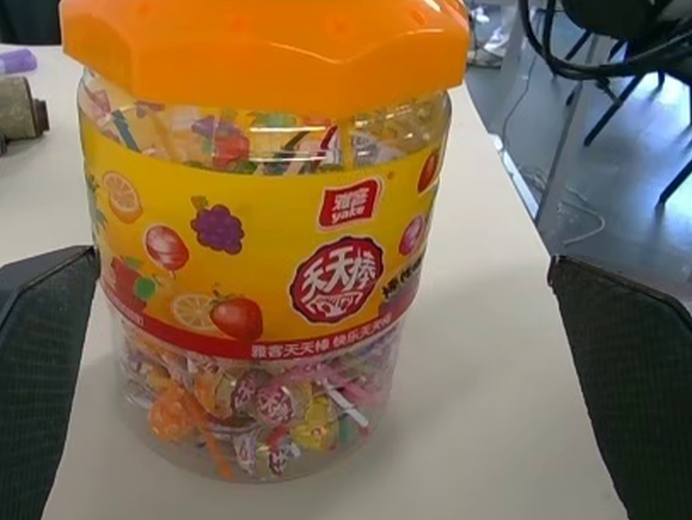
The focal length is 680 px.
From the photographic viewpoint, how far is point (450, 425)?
299mm

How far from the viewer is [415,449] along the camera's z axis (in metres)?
0.287

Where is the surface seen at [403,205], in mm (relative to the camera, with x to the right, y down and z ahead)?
(17, -17, 208)

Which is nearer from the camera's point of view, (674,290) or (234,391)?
(674,290)

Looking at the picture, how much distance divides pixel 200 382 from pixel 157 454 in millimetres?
56

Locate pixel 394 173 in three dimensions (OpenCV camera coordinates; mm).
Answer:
(14, -26, 198)

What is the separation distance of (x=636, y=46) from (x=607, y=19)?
3.8 centimetres

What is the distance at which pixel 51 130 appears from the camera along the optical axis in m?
0.504

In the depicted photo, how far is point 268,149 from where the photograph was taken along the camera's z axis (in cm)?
17.9

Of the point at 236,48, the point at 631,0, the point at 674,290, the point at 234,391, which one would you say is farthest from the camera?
the point at 631,0

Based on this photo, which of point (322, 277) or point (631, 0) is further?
point (631, 0)

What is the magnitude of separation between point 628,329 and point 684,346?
0.035ft

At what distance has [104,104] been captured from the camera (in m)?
0.191

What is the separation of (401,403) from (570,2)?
27.0 cm

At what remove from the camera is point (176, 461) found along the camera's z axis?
262 millimetres

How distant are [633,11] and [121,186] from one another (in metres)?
0.333

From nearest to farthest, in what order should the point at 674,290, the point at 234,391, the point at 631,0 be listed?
1. the point at 674,290
2. the point at 234,391
3. the point at 631,0

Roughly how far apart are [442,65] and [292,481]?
0.167m

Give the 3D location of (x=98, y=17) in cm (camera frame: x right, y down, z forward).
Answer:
(-7.0, -6.8, 18.1)

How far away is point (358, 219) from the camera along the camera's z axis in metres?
0.199

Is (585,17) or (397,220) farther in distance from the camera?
(585,17)

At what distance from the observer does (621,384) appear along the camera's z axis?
86 millimetres

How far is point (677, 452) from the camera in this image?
0.075m
